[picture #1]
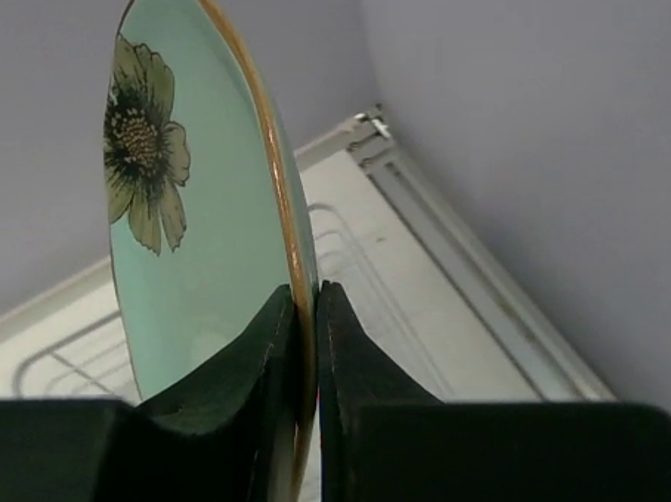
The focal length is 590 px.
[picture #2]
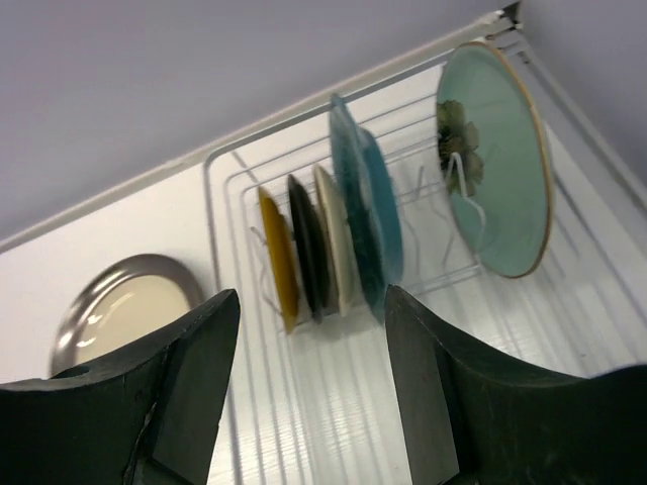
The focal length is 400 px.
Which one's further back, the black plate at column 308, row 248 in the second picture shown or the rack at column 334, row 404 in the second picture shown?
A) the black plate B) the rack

B

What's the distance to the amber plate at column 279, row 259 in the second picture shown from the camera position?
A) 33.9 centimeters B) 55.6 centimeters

A

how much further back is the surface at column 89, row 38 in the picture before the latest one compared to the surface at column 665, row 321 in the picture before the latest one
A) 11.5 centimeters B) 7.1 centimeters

B

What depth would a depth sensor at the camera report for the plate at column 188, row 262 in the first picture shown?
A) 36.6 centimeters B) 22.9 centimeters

B

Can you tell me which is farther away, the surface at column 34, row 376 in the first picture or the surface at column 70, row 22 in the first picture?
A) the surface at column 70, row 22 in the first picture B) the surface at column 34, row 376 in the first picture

B

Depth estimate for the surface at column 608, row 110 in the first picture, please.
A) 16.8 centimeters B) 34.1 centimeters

B

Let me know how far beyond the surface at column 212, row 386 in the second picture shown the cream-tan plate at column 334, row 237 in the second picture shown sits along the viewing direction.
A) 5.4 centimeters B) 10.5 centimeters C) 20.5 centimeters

C

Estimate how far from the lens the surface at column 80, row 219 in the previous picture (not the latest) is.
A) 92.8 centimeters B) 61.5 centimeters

B

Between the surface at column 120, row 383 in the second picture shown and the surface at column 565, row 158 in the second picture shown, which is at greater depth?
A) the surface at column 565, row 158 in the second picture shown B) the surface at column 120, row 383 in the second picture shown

A

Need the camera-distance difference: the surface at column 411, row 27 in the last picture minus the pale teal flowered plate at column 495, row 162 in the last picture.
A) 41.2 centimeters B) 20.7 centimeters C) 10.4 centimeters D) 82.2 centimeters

B

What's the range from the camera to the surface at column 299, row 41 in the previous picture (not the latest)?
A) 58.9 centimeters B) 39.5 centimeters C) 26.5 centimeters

A

